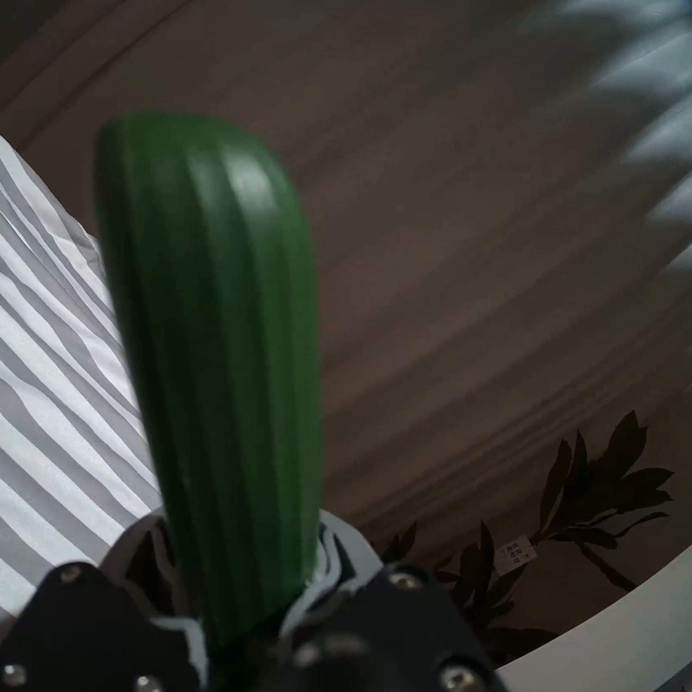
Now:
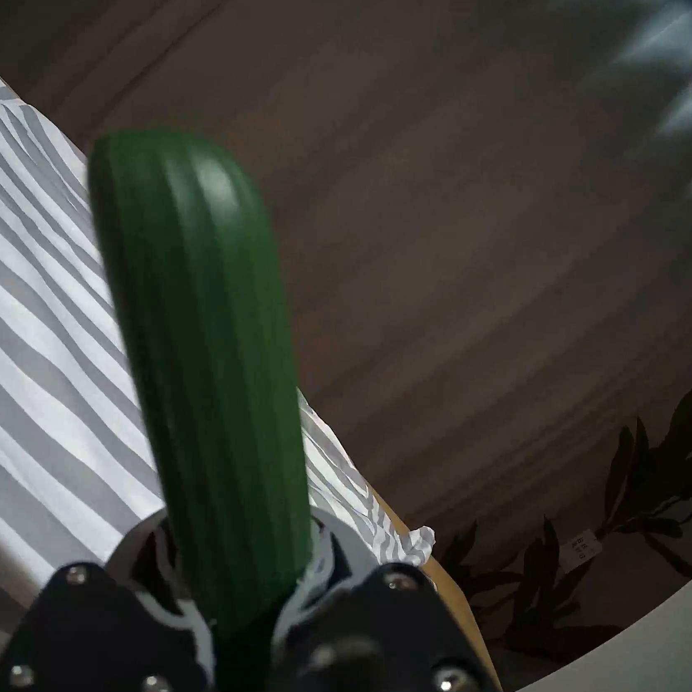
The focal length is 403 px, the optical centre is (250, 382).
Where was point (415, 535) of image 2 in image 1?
hidden
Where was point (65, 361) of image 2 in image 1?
[0, 425]
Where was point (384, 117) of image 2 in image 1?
[351, 128]
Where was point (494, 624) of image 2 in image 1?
hidden
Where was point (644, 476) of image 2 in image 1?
[580, 488]
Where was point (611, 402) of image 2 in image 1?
[552, 416]
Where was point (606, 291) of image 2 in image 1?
[555, 311]
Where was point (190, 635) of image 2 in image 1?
on the gripper
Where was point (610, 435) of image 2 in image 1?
[550, 447]
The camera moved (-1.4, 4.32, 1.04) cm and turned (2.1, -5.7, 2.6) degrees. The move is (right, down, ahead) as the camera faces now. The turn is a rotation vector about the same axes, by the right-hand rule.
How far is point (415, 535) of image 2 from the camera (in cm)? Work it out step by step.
In image 1: hidden, so can't triangulate
Depth by eye ≈ 46.9 cm
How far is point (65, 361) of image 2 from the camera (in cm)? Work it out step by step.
In image 1: (0, 425)
Lens distortion: too large to triangulate
Depth by eye ≈ 18.7 cm
